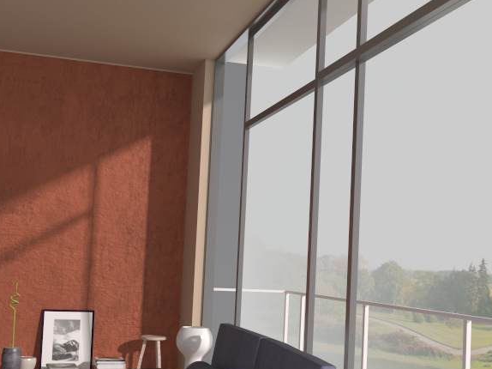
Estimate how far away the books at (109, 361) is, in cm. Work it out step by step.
Opposite edges: (93, 362), (124, 361)
Physical span ≈ 28.1 cm
Apparent span = √((124 - 93)² + (362 - 361)²) = 31 px
Focal length ≈ 760 px
Distance from the camera = focal length · physical span / apparent span = 760 · 28.1 / 31 = 688.9 cm
